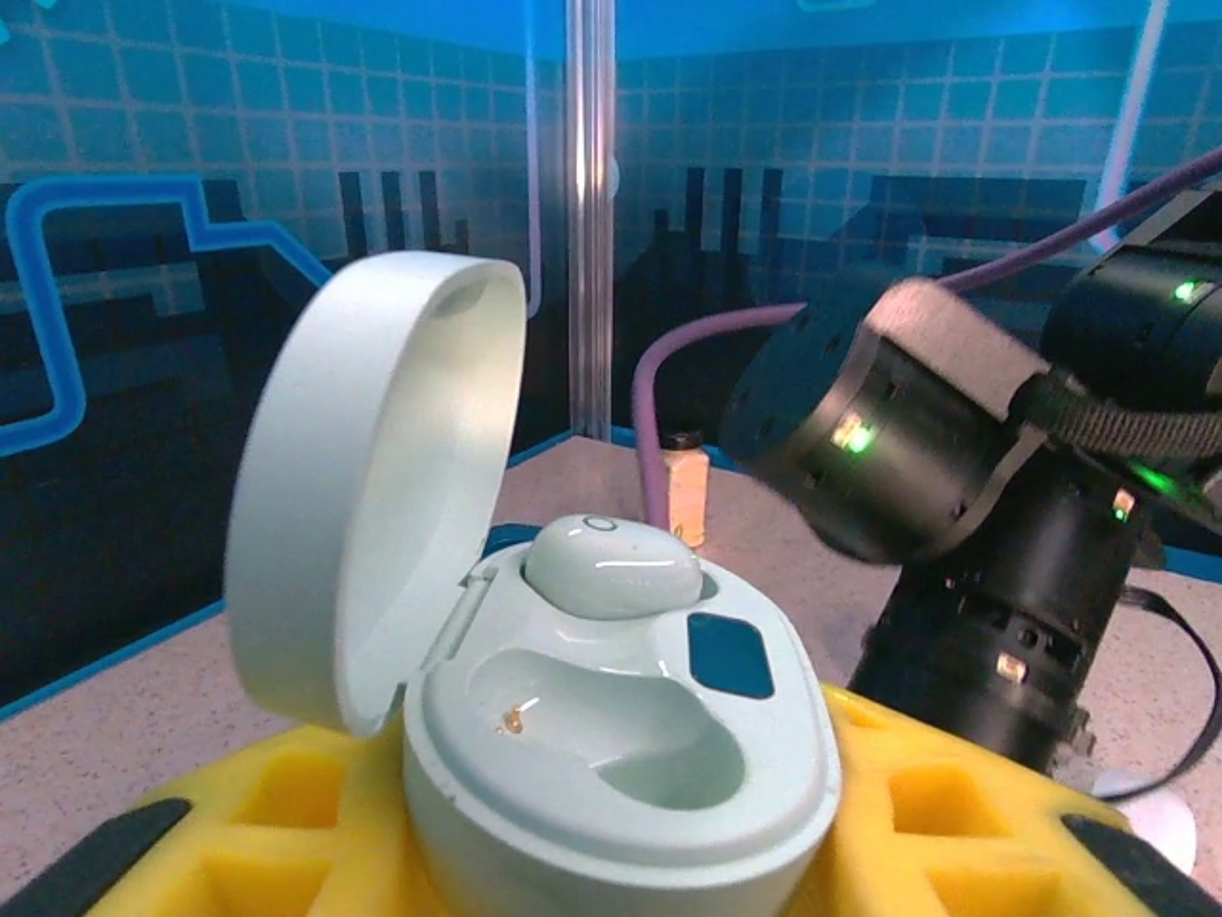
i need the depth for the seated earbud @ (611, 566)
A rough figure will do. 8 cm
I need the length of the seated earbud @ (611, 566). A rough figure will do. 2 cm
